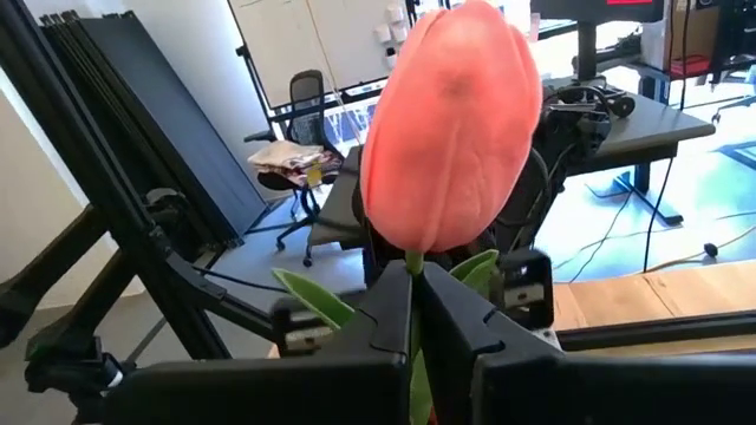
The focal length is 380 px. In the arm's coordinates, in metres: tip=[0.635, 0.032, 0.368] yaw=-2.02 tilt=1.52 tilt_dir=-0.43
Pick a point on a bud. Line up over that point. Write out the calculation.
Bud: pixel (449, 130)
Going straight down, the gripper lands at: (422, 277)
Offset right in the image ≈ 0.014 m
Offset up in the image ≈ -0.004 m
Image right, in the arm's axes = (cos(yaw), sin(yaw)) = (cos(-2.02), sin(-2.02)) = (-0.434, -0.901)
Image up, in the arm's axes = (-sin(yaw), cos(yaw)) = (0.901, -0.434)
Move = offset right × image right + offset up × image up = 0.014 × (-0.434, -0.901) + (-0.004) × (0.901, -0.434) = (-0.010, -0.011) m
Target = tip + move = (0.635, 0.032) + (-0.010, -0.011) = (0.625, 0.021) m
Distance to move = √((-0.010)² + (-0.011)²) = 0.015 m
Already lined up (within 0.02 m)? 0.015 < 0.02, so yes
